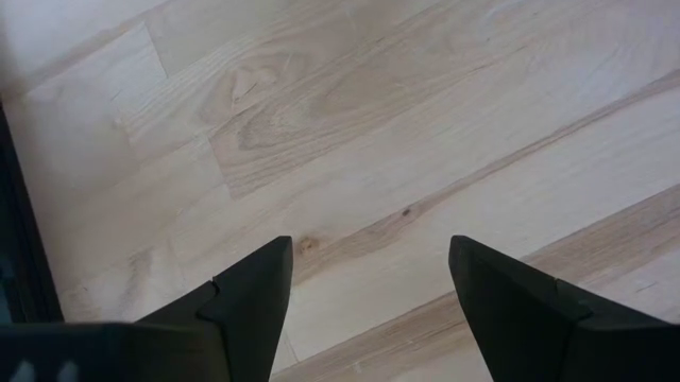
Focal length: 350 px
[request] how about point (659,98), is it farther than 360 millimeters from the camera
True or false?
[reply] False.
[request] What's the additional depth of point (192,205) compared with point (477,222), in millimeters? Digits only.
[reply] 31
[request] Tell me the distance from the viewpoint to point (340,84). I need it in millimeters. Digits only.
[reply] 196
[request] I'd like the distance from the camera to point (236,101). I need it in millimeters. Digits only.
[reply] 207
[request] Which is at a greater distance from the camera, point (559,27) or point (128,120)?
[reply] point (128,120)
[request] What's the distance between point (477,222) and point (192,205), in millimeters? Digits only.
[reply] 161
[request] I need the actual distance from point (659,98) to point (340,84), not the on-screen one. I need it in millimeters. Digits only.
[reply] 158
